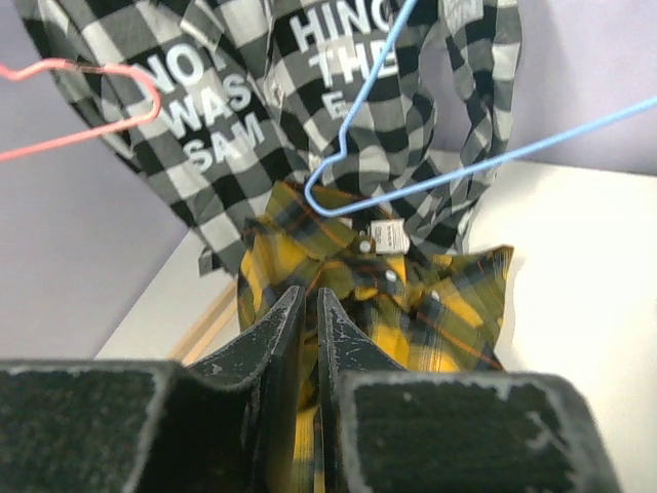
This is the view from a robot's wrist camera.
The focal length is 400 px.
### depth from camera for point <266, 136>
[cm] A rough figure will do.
47 cm

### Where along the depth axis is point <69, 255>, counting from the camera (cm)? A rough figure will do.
55 cm

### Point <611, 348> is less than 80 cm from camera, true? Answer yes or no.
yes

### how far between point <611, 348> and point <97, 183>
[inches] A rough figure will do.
27 in

